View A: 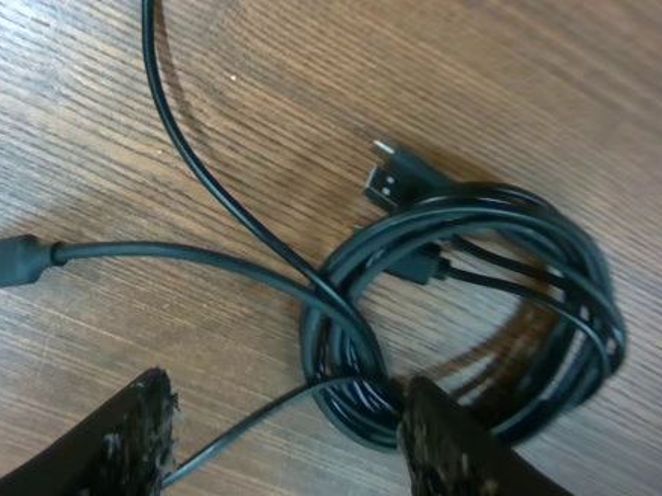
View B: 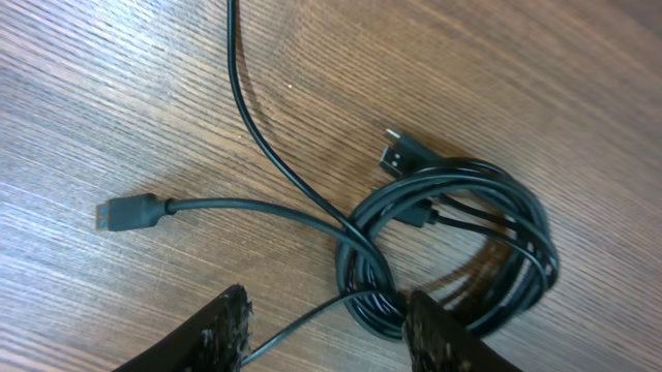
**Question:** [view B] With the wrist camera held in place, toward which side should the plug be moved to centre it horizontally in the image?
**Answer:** right

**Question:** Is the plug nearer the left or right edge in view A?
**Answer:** left

